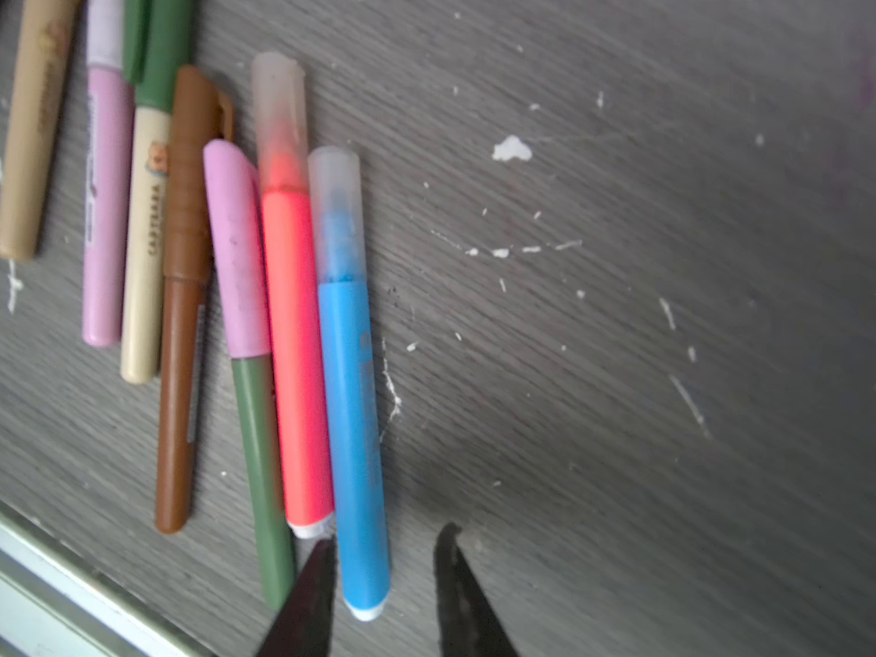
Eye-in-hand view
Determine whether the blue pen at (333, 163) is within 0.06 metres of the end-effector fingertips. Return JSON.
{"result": false}
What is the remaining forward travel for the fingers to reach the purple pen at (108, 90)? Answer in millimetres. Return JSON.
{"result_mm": 76}
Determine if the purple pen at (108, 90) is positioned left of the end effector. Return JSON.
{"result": true}
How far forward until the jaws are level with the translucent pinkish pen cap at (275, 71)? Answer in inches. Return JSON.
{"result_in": 2.7}
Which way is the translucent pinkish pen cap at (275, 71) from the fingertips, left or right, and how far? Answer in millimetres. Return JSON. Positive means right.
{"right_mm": -31}
